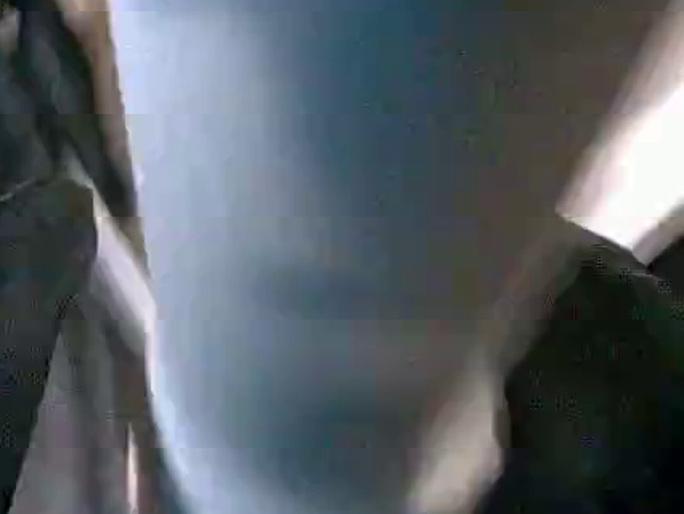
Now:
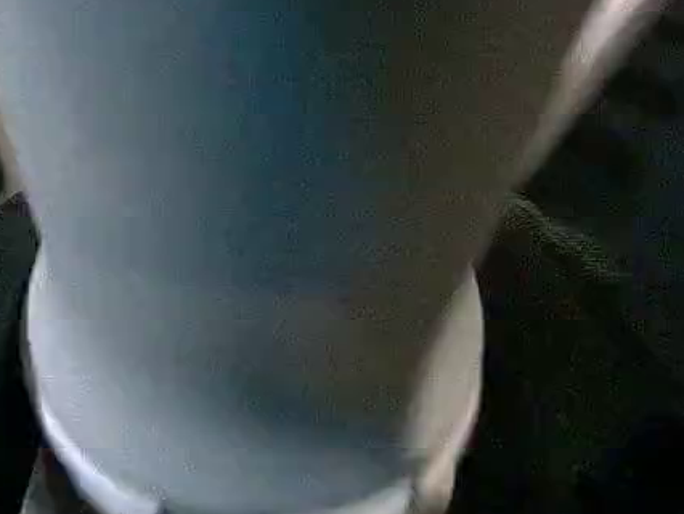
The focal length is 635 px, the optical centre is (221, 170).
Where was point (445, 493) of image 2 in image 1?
out of view
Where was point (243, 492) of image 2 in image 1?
out of view
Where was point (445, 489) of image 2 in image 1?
out of view
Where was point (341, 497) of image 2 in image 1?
out of view
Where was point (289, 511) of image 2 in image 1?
out of view
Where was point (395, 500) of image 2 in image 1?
out of view
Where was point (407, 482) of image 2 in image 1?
out of view
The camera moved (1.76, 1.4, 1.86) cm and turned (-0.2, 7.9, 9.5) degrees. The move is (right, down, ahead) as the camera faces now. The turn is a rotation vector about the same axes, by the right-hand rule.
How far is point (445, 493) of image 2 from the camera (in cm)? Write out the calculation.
Match in image 1: out of view, so can't triangulate
Depth ~ 7.1 cm
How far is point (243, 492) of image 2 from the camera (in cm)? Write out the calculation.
Match in image 1: out of view, so can't triangulate
Depth ~ 7.0 cm
